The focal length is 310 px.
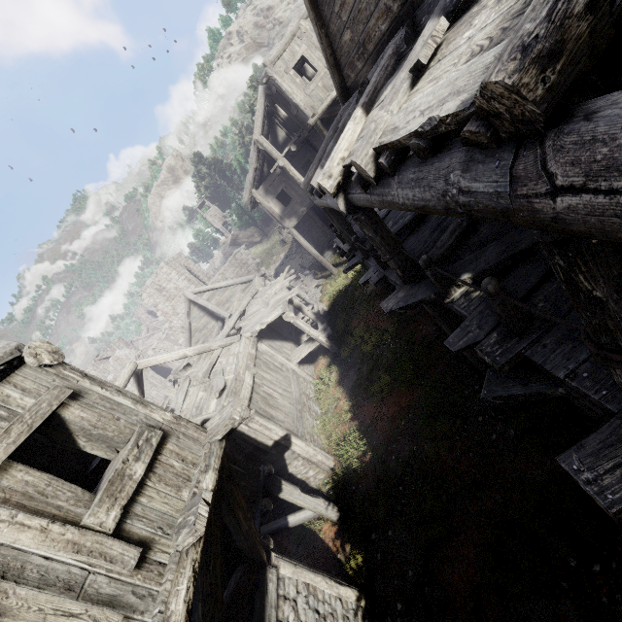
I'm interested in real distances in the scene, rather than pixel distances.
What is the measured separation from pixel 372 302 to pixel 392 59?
10.9 m

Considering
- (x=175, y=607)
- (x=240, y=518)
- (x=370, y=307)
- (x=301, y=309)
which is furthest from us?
(x=301, y=309)

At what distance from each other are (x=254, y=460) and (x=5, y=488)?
30.3 feet

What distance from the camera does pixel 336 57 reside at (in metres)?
7.40

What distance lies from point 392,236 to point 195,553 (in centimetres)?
550

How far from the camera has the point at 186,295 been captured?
74.3 feet

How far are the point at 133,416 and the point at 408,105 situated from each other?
5.06 m

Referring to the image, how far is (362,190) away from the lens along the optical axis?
4.26m

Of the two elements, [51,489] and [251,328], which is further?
[251,328]

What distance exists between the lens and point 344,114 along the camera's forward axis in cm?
860

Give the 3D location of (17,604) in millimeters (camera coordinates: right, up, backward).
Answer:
(-2267, -2260, -2398)

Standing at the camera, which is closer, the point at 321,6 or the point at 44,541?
the point at 44,541

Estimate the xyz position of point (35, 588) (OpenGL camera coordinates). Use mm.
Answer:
(-2248, -2264, -2537)

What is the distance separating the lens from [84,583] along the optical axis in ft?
9.00

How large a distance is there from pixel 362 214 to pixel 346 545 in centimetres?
916

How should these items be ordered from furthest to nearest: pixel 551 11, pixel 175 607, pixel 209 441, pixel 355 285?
pixel 355 285 → pixel 209 441 → pixel 175 607 → pixel 551 11

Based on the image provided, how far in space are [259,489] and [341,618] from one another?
3.11 meters

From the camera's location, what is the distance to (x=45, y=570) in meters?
2.65

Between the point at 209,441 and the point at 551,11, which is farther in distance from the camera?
the point at 209,441

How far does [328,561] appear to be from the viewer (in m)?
9.42

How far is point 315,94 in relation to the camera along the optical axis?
14.2 meters

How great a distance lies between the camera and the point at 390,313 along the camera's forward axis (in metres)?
6.21

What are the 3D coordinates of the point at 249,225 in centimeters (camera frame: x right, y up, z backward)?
(-998, 1376, -5031)
